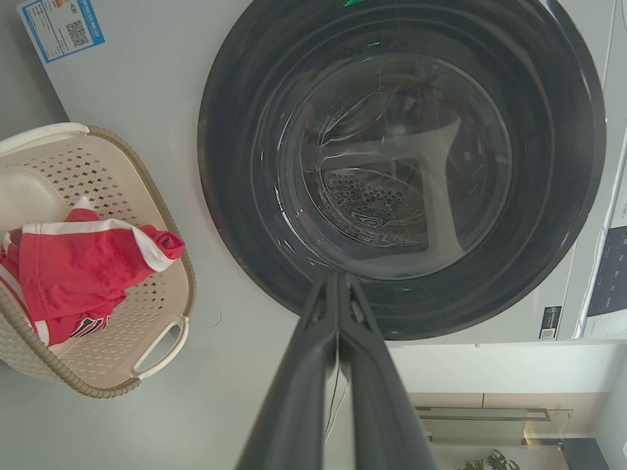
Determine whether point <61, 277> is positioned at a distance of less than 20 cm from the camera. nope
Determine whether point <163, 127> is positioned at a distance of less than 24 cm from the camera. nope
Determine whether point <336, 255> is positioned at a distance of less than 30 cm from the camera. nope
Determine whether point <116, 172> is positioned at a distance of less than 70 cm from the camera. yep
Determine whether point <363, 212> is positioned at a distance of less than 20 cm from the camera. nope
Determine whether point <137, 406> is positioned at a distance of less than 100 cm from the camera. yep
